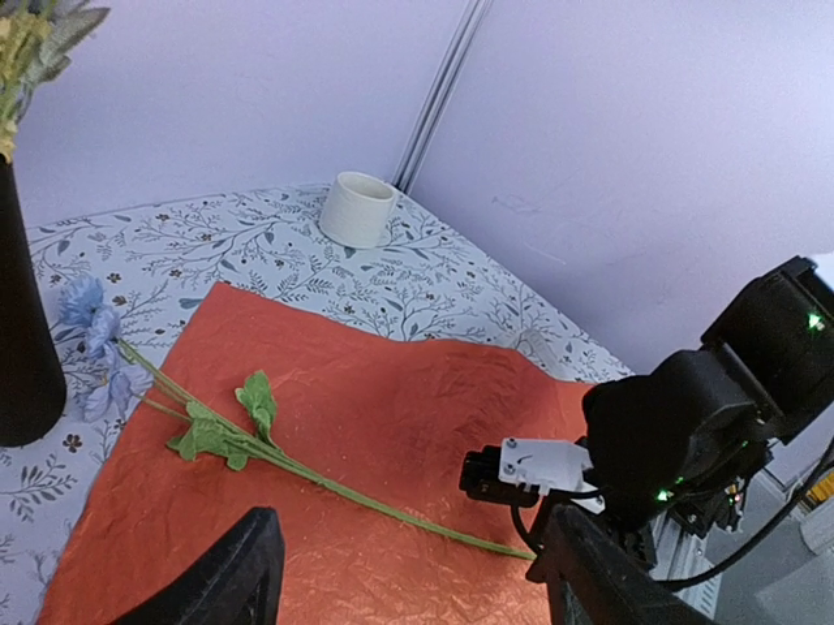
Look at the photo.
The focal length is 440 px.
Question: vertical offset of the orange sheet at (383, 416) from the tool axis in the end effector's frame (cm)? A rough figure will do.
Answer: 19 cm down

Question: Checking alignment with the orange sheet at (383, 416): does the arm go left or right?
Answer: left

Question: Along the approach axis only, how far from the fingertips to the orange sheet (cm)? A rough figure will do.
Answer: 28 cm

